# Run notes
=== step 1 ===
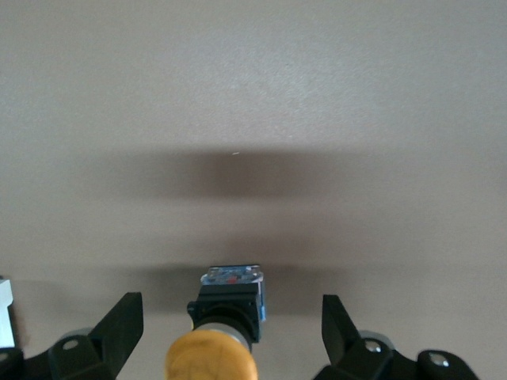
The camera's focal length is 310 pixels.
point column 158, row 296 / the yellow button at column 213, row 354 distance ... 9.6 centimetres
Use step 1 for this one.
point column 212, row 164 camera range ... 18.5 centimetres
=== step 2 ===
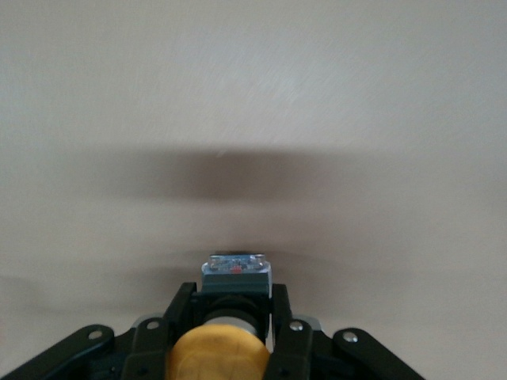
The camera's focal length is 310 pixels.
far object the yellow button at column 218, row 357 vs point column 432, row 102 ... point column 432, row 102
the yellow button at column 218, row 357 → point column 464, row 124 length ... 17.7 centimetres
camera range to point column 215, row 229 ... 18.6 centimetres
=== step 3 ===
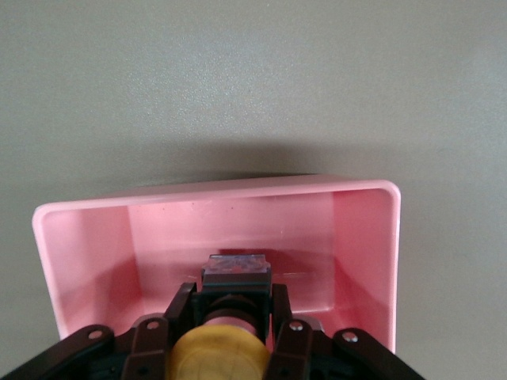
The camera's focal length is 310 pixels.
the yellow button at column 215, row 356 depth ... 10.0 centimetres
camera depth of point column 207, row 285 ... 14.3 centimetres
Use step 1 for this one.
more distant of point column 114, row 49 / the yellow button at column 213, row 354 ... point column 114, row 49
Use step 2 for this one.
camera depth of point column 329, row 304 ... 19.4 centimetres
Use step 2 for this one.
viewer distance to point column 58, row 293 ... 19.4 centimetres
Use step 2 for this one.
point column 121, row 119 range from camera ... 17.5 centimetres
